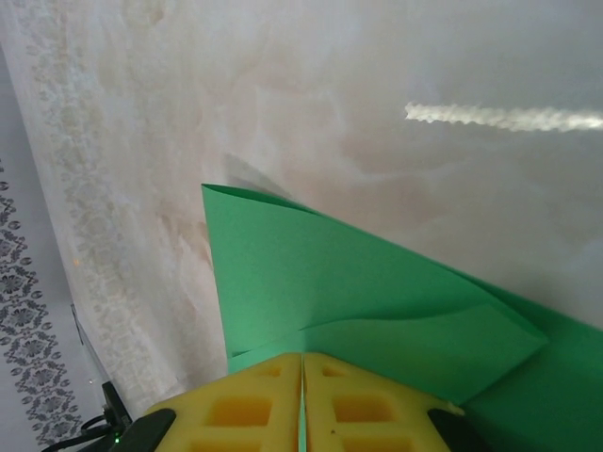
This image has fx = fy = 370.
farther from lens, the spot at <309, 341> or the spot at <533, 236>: The spot at <309, 341>.
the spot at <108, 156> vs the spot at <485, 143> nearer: The spot at <485, 143>.
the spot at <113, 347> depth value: 356 mm.
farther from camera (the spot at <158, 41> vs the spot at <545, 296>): The spot at <158, 41>.
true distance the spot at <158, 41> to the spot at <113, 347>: 326 mm.
